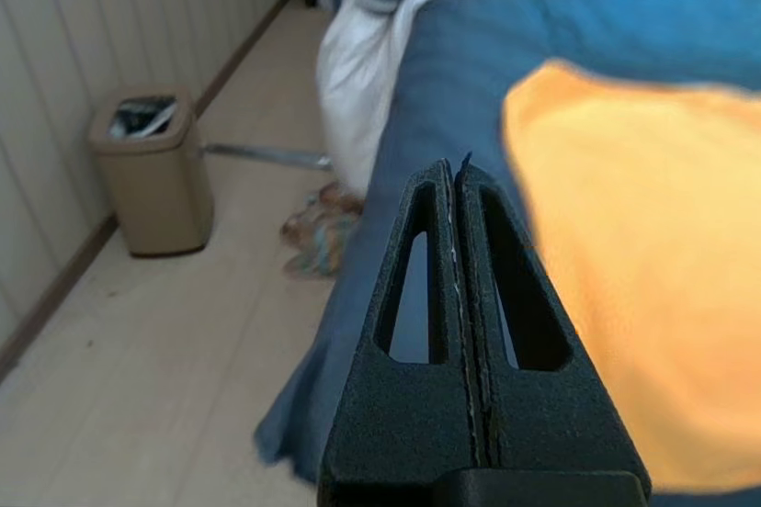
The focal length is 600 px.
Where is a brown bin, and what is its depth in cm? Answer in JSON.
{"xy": [152, 165], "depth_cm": 103.8}
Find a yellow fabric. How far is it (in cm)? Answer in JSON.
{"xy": [760, 225], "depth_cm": 47.0}
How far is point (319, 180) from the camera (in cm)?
134.2
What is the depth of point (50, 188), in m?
1.017
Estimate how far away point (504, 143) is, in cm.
53.7
